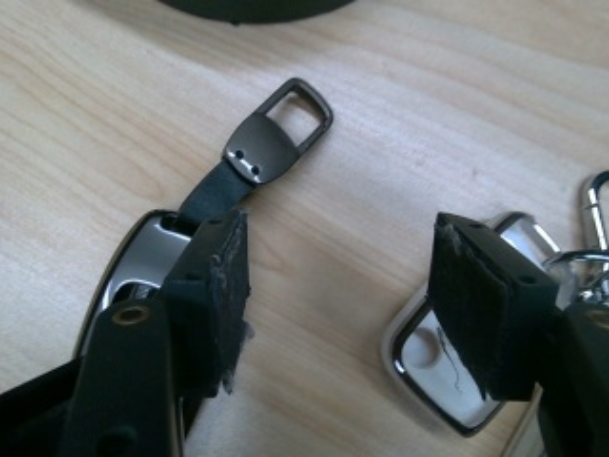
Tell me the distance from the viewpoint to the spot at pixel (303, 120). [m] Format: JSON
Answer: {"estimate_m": 0.147}
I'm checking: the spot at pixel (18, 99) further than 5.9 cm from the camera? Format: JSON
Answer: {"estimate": true}
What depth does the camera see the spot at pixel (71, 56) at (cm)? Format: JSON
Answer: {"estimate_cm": 14.7}
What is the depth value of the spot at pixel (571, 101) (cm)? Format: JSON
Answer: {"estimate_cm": 15.1}
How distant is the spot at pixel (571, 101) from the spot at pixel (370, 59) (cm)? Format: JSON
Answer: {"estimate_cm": 7.6}
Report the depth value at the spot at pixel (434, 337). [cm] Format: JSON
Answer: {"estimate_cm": 12.8}
